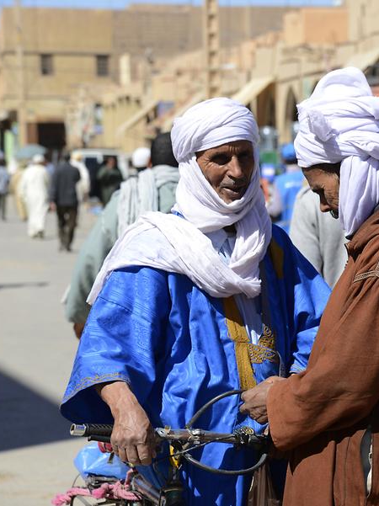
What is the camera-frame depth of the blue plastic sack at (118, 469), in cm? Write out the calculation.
Opposite edges: (74, 459), (169, 472)
True size across the line of sight: about 27.1 cm
Size in pixels = sqrt((169 - 74)^2 + (472 - 459)^2) = 96 px
Focal length: about 1250 px
Distance from the camera = focal length * true size / size in pixels = 1250 * 27.1 / 96 = 352.9 cm
